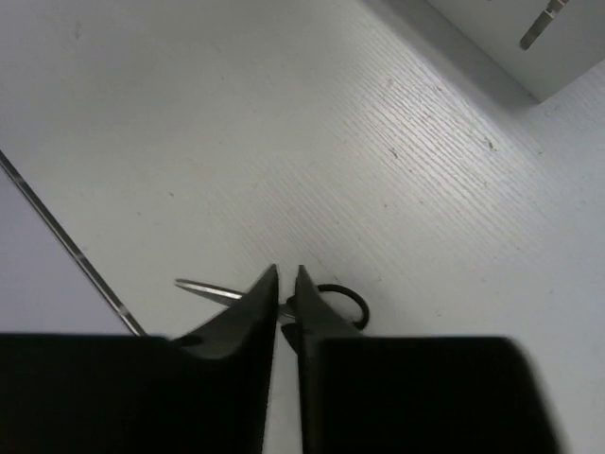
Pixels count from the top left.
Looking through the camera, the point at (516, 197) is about 0.240 m away.
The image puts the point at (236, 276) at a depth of 0.291 m.
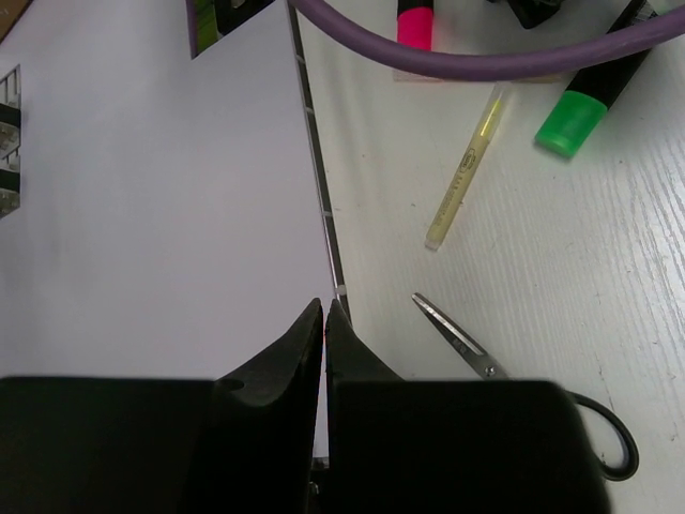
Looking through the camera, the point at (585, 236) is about 0.249 m away.
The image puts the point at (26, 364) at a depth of 0.577 m.
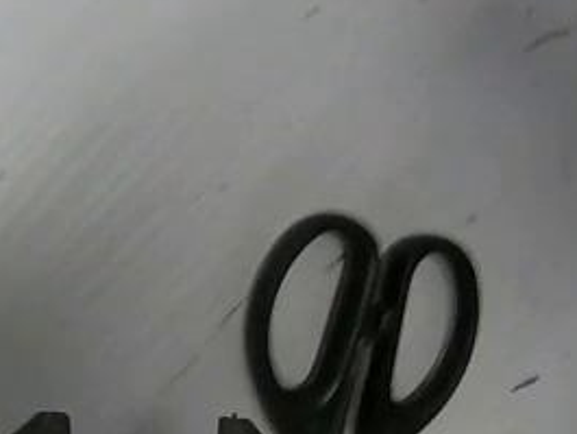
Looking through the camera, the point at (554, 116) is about 0.248 m away.
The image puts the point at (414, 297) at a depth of 0.230 m.
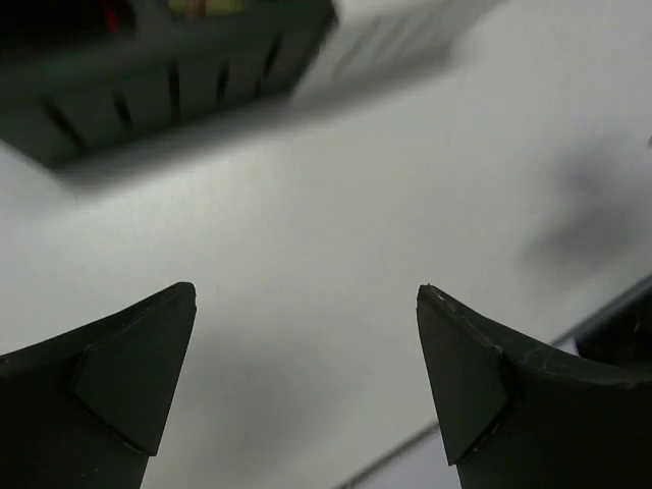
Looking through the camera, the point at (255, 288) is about 0.332 m away.
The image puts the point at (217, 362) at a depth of 0.321 m.
